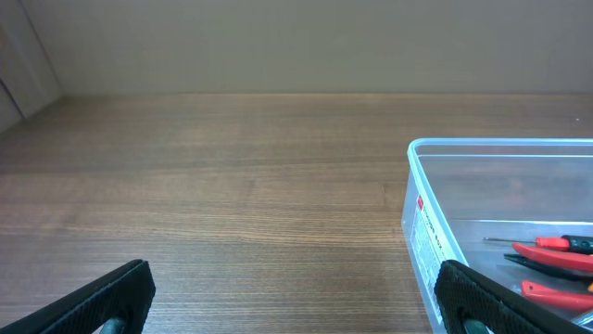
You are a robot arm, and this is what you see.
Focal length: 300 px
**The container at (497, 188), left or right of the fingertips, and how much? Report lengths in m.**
0.20 metres right

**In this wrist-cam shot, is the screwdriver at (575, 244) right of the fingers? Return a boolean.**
true

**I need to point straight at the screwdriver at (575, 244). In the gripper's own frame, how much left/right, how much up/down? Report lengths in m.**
0.26 metres right and 0.11 metres down

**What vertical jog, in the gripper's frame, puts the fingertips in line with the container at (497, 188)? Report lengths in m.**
0.08 metres down

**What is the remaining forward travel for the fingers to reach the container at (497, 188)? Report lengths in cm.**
~19 centimetres

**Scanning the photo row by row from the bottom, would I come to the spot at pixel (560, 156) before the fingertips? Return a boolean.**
false

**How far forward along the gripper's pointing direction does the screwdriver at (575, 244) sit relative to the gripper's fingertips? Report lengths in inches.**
~6 inches

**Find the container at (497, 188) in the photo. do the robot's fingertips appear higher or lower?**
lower

